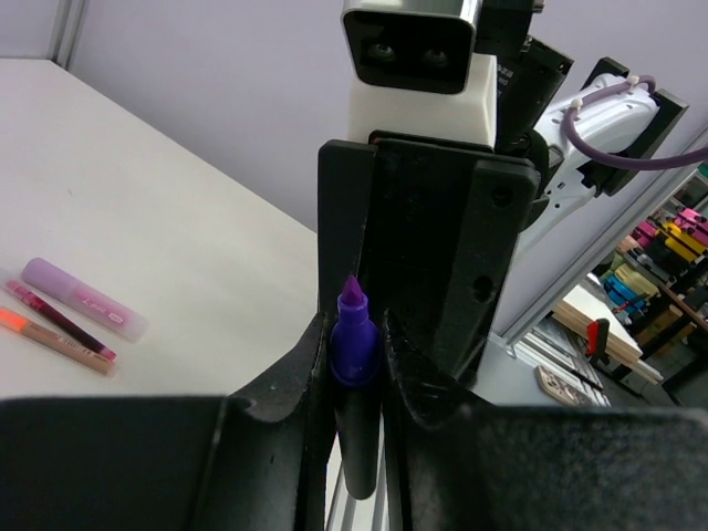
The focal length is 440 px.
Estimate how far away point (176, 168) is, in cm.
69.8
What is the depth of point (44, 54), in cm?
76.4
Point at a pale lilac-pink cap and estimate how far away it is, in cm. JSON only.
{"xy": [42, 276], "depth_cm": 38.8}
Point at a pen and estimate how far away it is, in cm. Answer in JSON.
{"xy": [23, 293], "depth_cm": 37.3}
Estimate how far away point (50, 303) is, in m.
0.387
